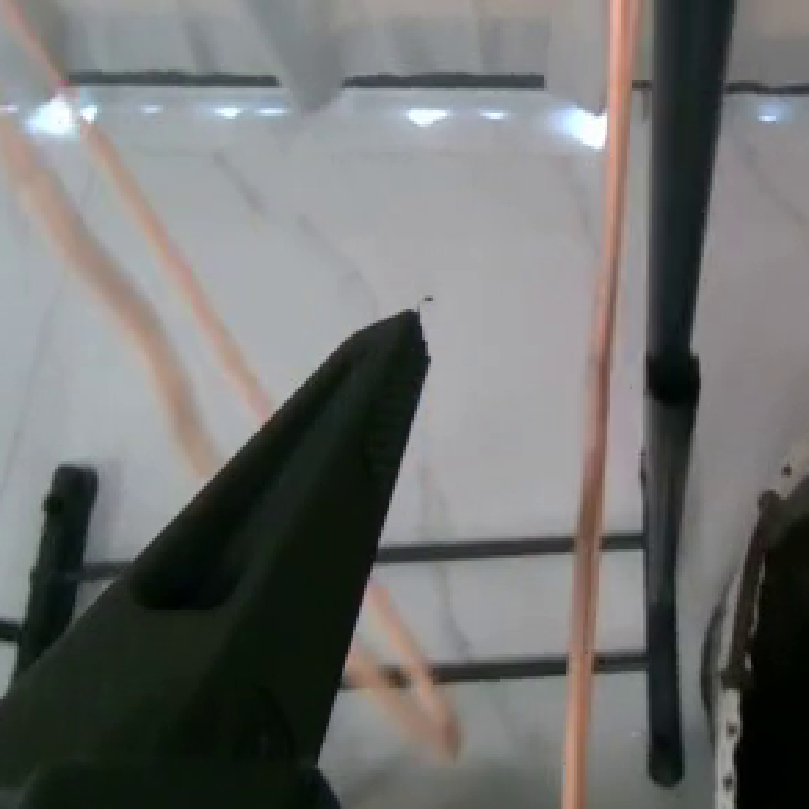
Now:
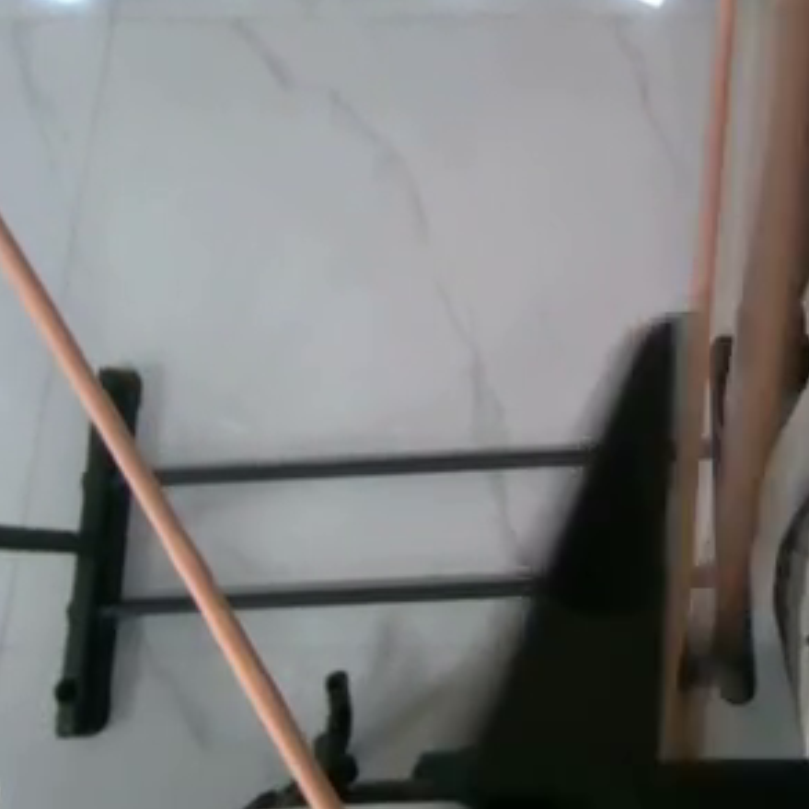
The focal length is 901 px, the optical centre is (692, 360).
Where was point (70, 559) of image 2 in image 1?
[10, 651]
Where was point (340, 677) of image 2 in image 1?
hidden
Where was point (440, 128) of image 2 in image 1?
[399, 250]
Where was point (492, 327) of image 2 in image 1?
[441, 429]
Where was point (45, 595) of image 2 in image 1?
out of view
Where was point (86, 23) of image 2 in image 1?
[73, 153]
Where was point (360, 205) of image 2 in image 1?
[321, 318]
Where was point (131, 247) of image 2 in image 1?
[99, 353]
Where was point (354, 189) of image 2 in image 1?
[317, 303]
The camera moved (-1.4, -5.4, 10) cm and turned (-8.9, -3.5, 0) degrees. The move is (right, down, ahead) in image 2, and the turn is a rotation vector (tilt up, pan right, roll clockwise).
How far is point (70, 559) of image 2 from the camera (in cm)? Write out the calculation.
In image 1: (10, 651)
Lens distortion: too large to triangulate
Depth: about 101.7 cm
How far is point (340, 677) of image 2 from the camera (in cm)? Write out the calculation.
In image 1: hidden, so can't triangulate
Depth: about 96.8 cm
